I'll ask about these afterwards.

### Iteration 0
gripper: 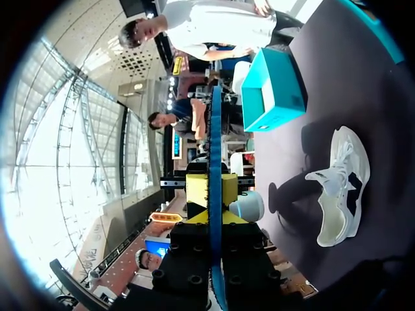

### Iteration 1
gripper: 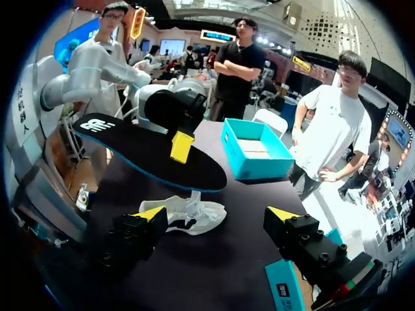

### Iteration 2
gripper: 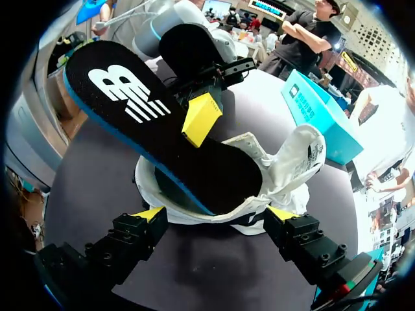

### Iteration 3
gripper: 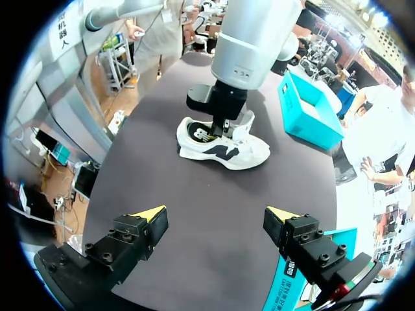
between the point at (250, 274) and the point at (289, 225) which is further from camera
the point at (250, 274)
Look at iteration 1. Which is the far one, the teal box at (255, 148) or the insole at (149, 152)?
the teal box
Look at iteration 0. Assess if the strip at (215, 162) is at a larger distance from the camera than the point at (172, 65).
no
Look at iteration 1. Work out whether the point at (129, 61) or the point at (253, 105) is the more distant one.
the point at (253, 105)
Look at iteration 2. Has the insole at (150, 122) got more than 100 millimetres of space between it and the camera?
no
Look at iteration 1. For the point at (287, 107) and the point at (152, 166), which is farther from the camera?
the point at (287, 107)
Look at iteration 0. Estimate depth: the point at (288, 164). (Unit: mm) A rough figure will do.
554 millimetres
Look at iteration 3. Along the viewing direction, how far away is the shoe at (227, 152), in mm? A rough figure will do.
366 millimetres
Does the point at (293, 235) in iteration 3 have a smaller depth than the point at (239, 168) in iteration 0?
yes
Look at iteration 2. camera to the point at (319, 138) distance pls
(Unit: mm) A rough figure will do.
106 millimetres
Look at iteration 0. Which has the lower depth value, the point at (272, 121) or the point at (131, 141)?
the point at (272, 121)
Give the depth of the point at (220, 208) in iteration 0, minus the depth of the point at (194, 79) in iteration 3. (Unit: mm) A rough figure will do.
-513 millimetres
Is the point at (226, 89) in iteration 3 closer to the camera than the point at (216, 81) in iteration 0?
yes
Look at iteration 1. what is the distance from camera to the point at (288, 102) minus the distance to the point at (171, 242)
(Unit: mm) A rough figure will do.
2491 millimetres
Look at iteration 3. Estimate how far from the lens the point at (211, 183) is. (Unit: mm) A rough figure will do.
392 millimetres
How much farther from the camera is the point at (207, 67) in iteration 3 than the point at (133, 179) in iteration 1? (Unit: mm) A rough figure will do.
149 millimetres
